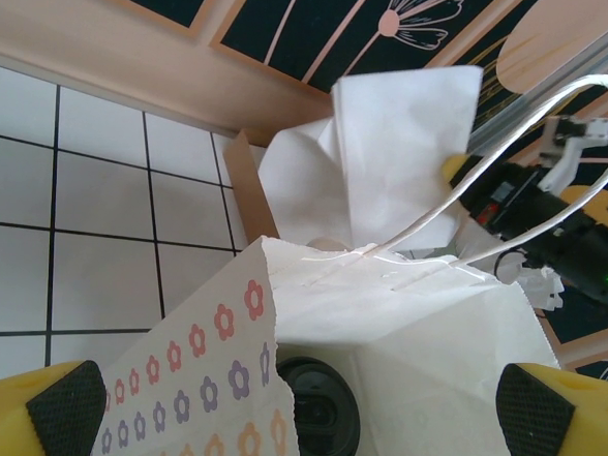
The depth of the point at column 595, row 128 is 14 inches.
Relative to the camera, the point at column 280, row 245 sits at a depth of 6 inches.
The takeout coffee @ column 318, row 416 has a depth from the camera of 12 inches.
